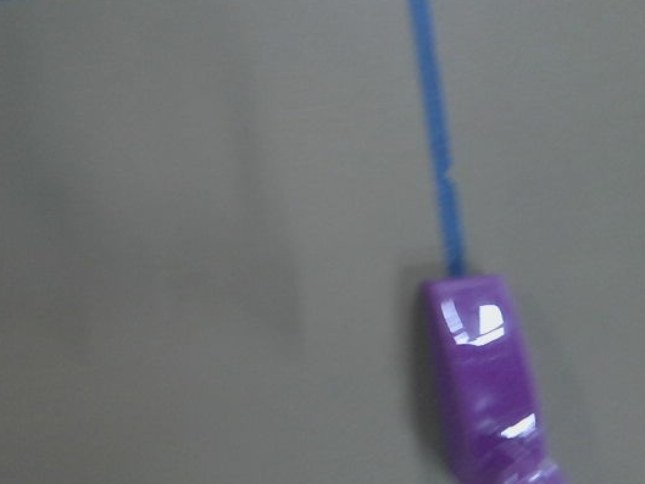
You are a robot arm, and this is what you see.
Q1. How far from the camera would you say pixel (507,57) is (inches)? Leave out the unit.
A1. 11.1

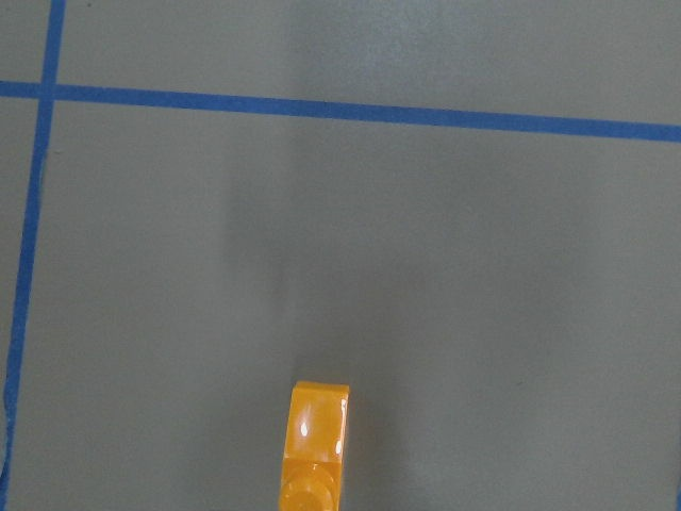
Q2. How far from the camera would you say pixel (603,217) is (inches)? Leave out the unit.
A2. 11.4

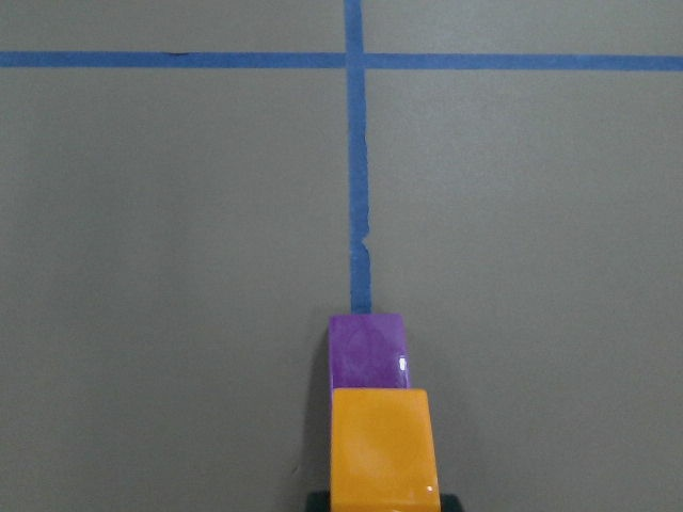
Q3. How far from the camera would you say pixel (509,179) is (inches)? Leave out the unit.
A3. 9.9

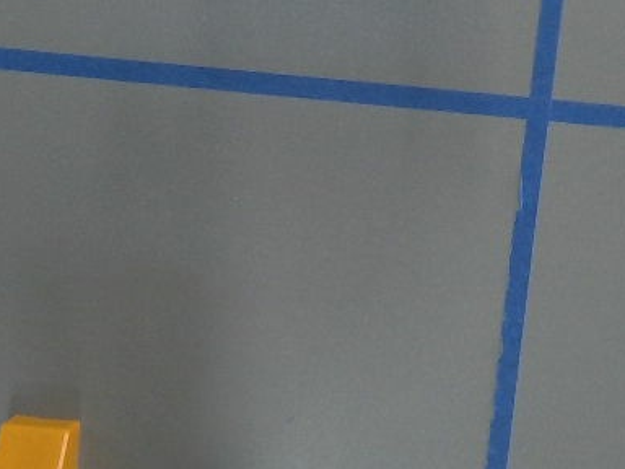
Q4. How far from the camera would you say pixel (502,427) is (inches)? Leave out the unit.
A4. 13.9

